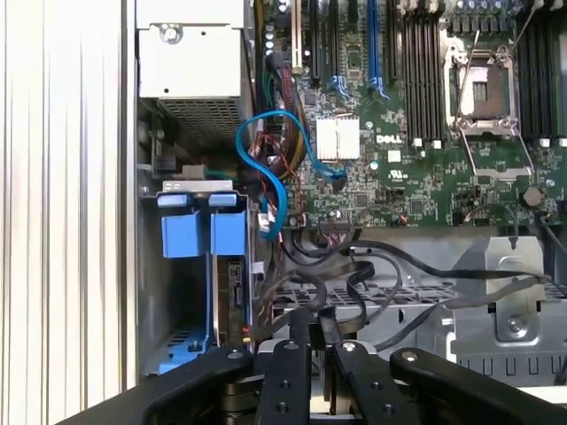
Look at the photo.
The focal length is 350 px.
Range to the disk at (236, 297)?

22.4 cm.

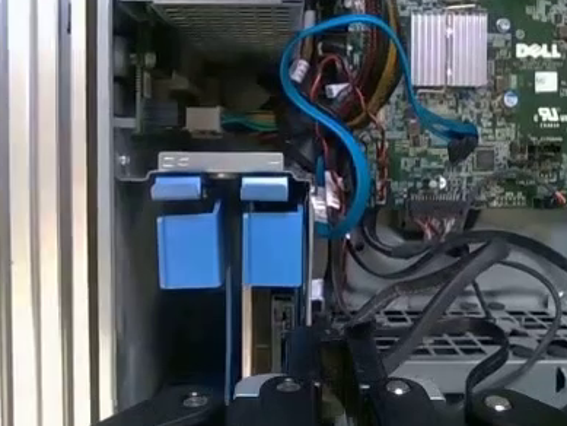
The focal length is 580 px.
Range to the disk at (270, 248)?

20.4 cm.

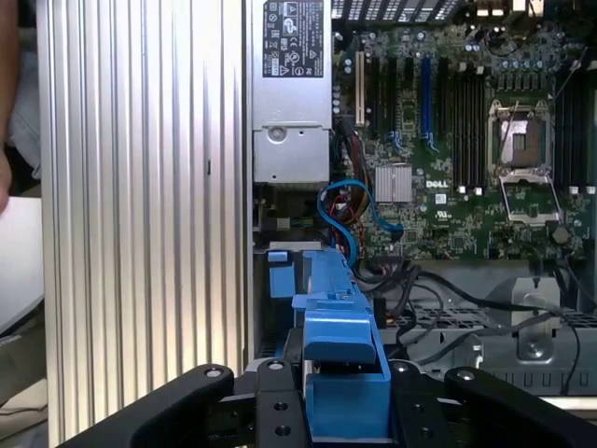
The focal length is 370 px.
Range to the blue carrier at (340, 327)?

11.0 cm.

